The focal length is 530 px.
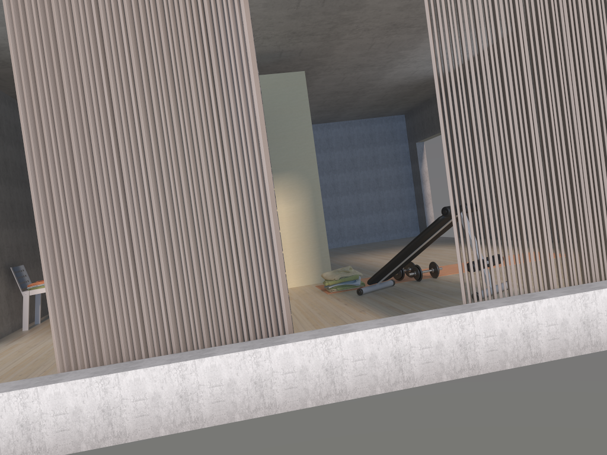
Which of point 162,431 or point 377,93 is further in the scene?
point 377,93

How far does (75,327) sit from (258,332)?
2.82 ft

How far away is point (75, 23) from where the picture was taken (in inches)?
96.8

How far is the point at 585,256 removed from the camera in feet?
9.45

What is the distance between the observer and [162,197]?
2.53 metres

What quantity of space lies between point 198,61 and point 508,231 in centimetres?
183

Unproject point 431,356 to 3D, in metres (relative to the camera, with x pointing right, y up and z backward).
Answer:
(0.61, -0.62, -2.52)

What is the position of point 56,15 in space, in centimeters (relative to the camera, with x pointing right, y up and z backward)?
(-115, 99, -244)

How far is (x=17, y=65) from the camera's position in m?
2.43

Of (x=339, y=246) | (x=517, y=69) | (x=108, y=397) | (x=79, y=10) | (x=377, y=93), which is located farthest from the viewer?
(x=339, y=246)

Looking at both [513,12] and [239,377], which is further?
[513,12]

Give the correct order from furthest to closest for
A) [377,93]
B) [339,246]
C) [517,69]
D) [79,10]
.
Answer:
[339,246] > [377,93] > [517,69] > [79,10]

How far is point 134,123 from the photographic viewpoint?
2523mm

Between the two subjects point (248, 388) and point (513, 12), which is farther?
point (513, 12)

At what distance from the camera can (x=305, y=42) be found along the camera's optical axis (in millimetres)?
5953

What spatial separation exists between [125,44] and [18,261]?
448 centimetres

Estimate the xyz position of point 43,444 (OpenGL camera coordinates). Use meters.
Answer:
(-1.11, -0.93, -2.25)

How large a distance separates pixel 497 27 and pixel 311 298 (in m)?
3.12

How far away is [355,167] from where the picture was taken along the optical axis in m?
11.7

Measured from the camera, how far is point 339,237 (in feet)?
38.3

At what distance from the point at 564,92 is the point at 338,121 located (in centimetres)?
886

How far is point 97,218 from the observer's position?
2478 millimetres

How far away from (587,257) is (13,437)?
299cm
